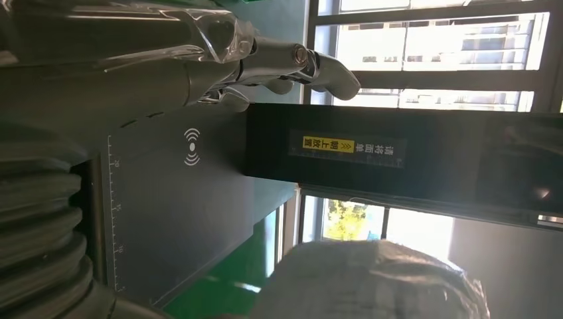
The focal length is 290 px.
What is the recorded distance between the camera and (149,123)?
355mm
